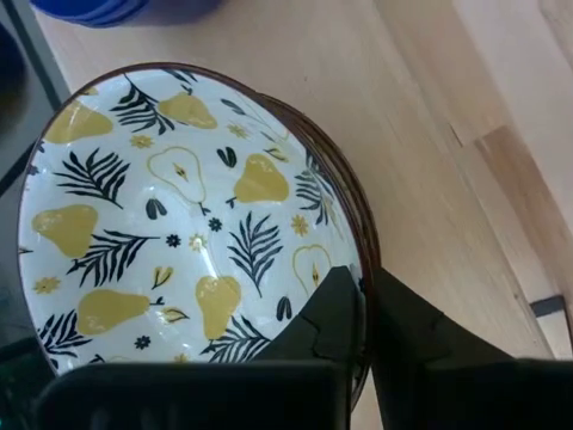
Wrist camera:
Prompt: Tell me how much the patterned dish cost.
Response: I can't tell what the dish cost from the photo.

Prompt: Which is more close to camera, pixel <469, 34> or pixel <10, 240>?
Response: pixel <469, 34>

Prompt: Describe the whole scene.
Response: A stack of round white dishes with brown rims, the top one printed with yellow pears and dark leaves, sits on a pale wooden surface. Something blue is partly visible at the top left, and the dark gripper reaches in from the bottom, with part of it over the edge of the stack.

Prompt: Let me know the depth of pixel <277, 88>. Answer in m.
Response: 0.186

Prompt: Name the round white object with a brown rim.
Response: It's a plate or shallow bowl decorated with pears and leaves, apparently stacked on at least one more.

Prompt: What's the distance to the spot at pixel <179, 227> from the camera position? Answer in m.
Response: 0.155

